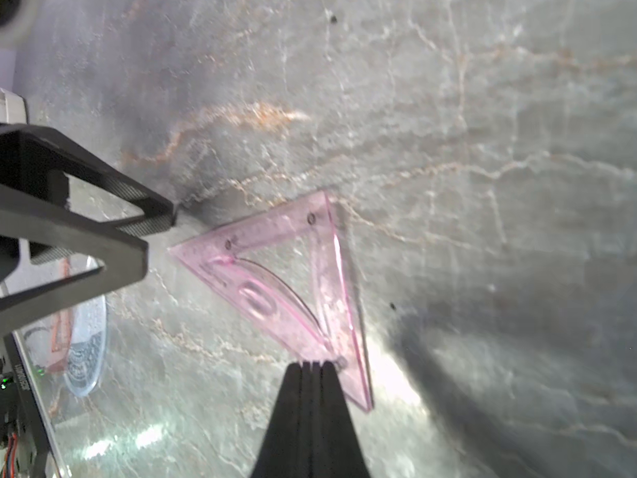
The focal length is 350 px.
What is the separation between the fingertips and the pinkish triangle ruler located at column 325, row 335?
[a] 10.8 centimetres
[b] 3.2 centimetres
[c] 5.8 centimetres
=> b
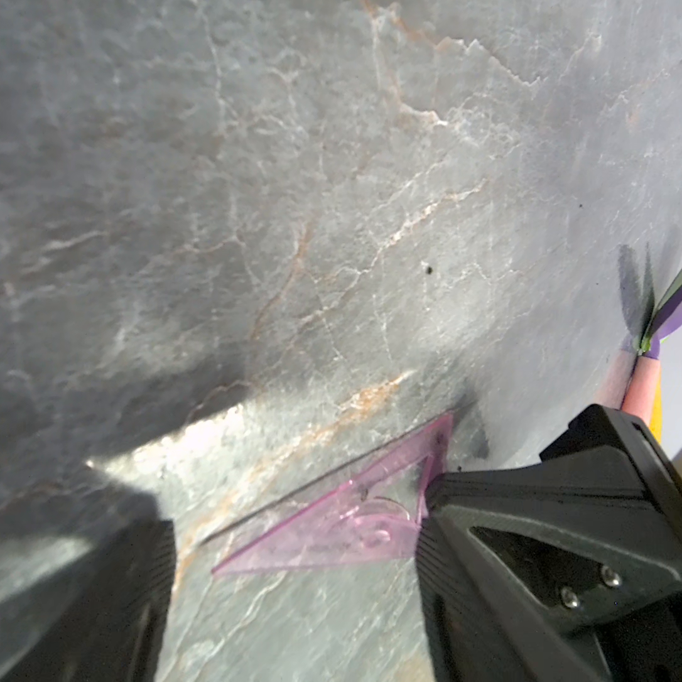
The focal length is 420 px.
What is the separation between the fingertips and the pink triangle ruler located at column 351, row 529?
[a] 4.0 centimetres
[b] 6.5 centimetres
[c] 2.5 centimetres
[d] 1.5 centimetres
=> b
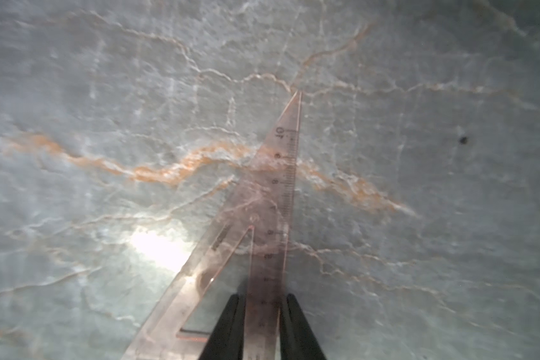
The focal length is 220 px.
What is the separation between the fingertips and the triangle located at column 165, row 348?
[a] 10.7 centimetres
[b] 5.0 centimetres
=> b
